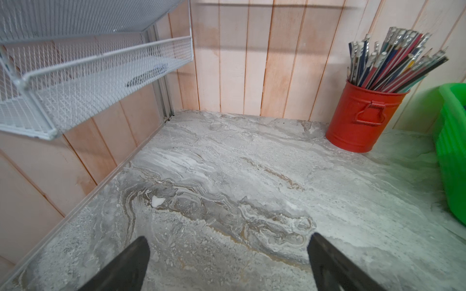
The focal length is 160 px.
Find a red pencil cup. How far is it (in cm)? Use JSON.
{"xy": [366, 108], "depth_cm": 28.4}
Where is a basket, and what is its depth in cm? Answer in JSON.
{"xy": [68, 73], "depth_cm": 14.0}
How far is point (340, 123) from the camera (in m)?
0.33
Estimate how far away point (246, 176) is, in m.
0.29
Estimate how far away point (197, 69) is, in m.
0.45
